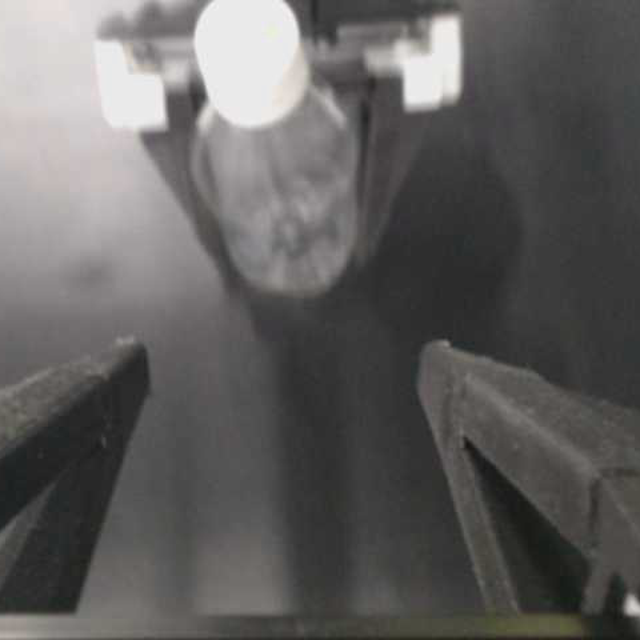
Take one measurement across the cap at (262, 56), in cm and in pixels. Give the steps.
True span ≈ 3.3 cm
Edge pixels: (200, 72), (303, 47)
Span in the image = sqrt((303 - 200)^2 + (72 - 47)^2) = 106 px
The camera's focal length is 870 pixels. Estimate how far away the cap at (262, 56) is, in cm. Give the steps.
Distance = focal length * true span / span in the image = 870 * 3.3 / 106 = 27.1 cm
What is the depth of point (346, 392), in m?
0.42
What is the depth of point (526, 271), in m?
0.43
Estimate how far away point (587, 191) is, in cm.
43.2
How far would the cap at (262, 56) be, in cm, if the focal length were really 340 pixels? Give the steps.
Distance = focal length * true span / span in the image = 340 * 3.3 / 106 = 10.6 cm
